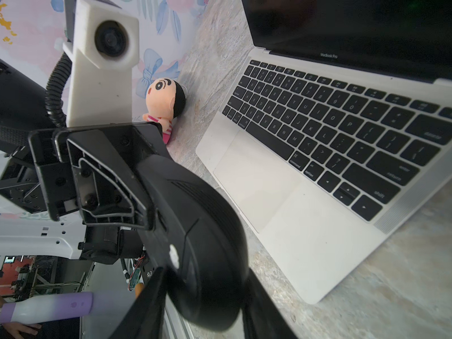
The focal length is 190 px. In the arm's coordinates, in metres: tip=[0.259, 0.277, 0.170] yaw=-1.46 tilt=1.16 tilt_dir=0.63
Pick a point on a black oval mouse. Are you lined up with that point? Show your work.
Black oval mouse: pixel (204, 234)
Where the gripper would land if lowered vertically: (206, 277)
Gap right in the picture ≈ 0.023 m
Gap up in the picture ≈ 0.015 m
Picture right, in the arm's axes = (cos(yaw), sin(yaw)) = (cos(-1.46), sin(-1.46)) = (0.111, -0.994)
Picture up, in the arm's axes = (-sin(yaw), cos(yaw)) = (0.994, 0.111)
Move = gap right · picture right + gap up · picture up = 0.023 · (0.111, -0.994) + 0.015 · (0.994, 0.111) = (0.017, -0.021) m
New position = tip + move = (0.259, 0.277) + (0.017, -0.021) = (0.276, 0.256) m
Length of the move = √(0.017² + (-0.021)²) = 0.027 m
Lined up (within 0.02 m)? 0.027 ≥ 0.02, so no
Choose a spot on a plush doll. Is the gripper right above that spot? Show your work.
Plush doll: pixel (164, 101)
Where the gripper would land if lowered vertically: (206, 277)
Gap right in the picture ≈ -0.255 m
Gap up in the picture ≈ 0.355 m
Picture right, in the arm's axes = (cos(yaw), sin(yaw)) = (cos(-1.46), sin(-1.46)) = (0.111, -0.994)
Picture up, in the arm's axes = (-sin(yaw), cos(yaw)) = (0.994, 0.111)
Move = gap right · picture right + gap up · picture up = -0.255 · (0.111, -0.994) + 0.355 · (0.994, 0.111) = (0.325, 0.293) m
New position = tip + move = (0.259, 0.277) + (0.325, 0.293) = (0.584, 0.570) m
Length of the move = √(0.325² + 0.293²) = 0.438 m
Lined up (within 0.02 m)? 0.438 ≥ 0.02, so no
